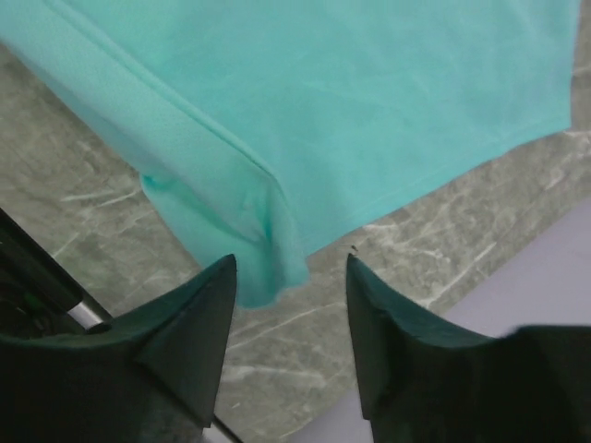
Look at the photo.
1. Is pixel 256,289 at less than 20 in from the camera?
Yep.
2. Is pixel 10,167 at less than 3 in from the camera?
Nope.
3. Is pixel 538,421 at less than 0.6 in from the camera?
Nope.
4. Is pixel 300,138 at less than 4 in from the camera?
Nope.
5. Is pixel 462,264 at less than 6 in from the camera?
Nope.
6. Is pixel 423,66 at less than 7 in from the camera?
Nope.
